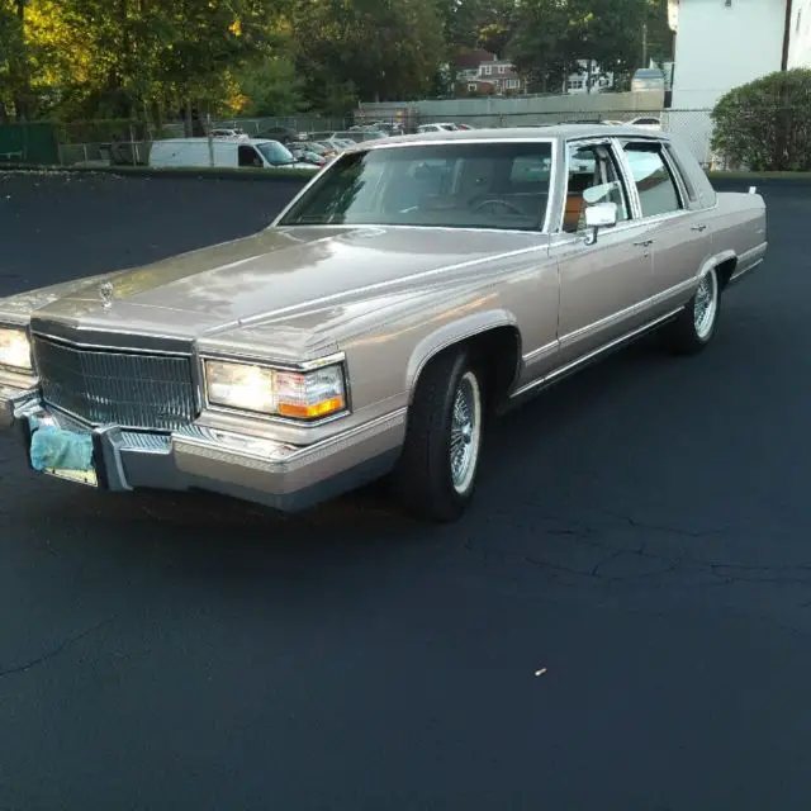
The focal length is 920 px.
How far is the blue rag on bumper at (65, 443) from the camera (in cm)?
353.1
